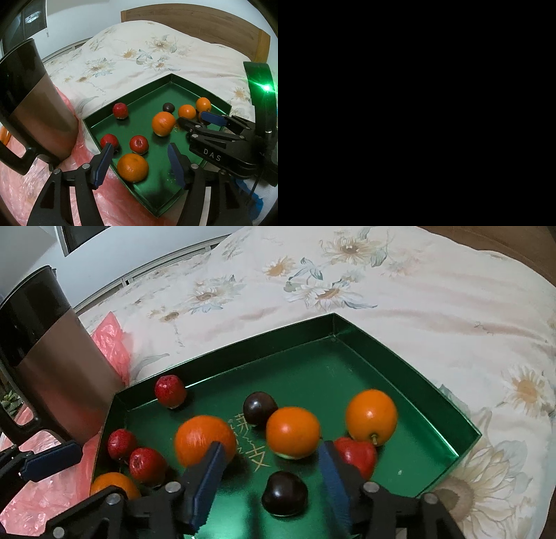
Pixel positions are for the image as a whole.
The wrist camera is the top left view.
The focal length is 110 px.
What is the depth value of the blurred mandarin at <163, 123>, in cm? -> 16.8 centimeters.
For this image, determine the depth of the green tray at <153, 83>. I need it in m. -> 0.288 meters.
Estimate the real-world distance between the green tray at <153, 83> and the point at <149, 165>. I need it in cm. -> 21.5 centimeters.
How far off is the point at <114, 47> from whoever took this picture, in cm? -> 54.2 centimeters.
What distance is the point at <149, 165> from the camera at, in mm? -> 162 millimeters.
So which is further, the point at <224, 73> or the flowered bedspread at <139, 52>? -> The flowered bedspread at <139, 52>.
